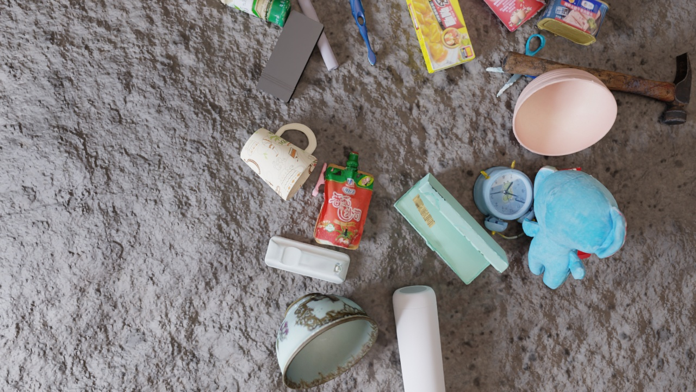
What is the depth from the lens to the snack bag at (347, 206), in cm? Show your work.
Edges: (351, 151), (337, 246)
Actual size parallel to the image plane ≈ 15.4 cm
Size in the image = sqrt((351 - 337)^2 + (246 - 151)^2) = 96 px
Focal length ≈ 500 px
Depth = focal length * actual size / size in the image = 500 * 15.4 / 96 = 80.2 cm
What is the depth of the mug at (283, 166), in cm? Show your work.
Edges: (255, 131), (306, 180)
Actual size parallel to the image plane ≈ 11.0 cm
Size in the image = sqrt((306 - 255)^2 + (180 - 131)^2) = 71 px
Depth = focal length * actual size / size in the image = 500 * 11.0 / 71 = 77.5 cm
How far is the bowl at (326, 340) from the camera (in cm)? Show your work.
Edges: (276, 339), (376, 339)
Actual size parallel to the image plane ≈ 15.2 cm
Size in the image = 376 - 276 = 100 px
Depth = focal length * actual size / size in the image = 500 * 15.2 / 100 = 76.0 cm
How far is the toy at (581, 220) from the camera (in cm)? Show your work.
Edges: (550, 167), (551, 288)
Actual size parallel to the image plane ≈ 17.7 cm
Size in the image = sqrt((551 - 550)^2 + (288 - 167)^2) = 121 px
Depth = focal length * actual size / size in the image = 500 * 17.7 / 121 = 73.1 cm
